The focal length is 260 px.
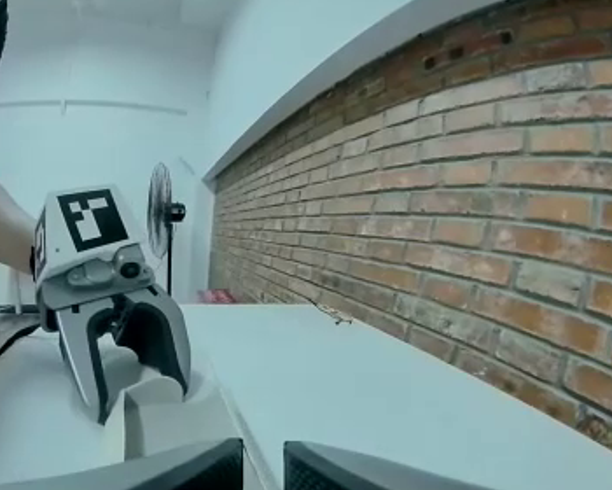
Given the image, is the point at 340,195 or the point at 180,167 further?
the point at 180,167

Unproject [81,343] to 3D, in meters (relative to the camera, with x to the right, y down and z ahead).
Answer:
(-0.169, 0.066, 0.146)

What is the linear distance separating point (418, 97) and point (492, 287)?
1.815 feet

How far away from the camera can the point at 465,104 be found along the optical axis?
57.3 cm

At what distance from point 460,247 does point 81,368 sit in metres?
0.633

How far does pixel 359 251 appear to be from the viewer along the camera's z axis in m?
0.823

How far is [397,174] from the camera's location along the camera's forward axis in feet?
2.445

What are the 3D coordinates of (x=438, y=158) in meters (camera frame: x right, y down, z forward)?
(0.317, -0.218, 0.631)

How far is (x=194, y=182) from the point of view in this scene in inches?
102.86

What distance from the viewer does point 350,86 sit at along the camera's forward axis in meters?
0.975

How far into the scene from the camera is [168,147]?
2467 mm

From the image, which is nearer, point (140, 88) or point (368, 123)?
point (368, 123)

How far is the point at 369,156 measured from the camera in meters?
0.854

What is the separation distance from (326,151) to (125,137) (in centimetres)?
225.1

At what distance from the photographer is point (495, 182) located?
48.5cm

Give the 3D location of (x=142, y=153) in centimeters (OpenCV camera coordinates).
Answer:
(-154.5, -97.5, 232.7)

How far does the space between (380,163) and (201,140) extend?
2.393 m

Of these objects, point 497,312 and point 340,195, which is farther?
point 340,195

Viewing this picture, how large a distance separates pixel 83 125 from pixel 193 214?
1416mm

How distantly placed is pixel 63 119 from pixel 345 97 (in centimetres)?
261.3

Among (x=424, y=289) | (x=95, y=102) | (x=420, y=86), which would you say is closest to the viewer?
(x=424, y=289)

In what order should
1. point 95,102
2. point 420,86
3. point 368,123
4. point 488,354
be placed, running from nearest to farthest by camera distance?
point 488,354
point 420,86
point 368,123
point 95,102

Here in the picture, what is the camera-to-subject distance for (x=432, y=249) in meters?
0.596
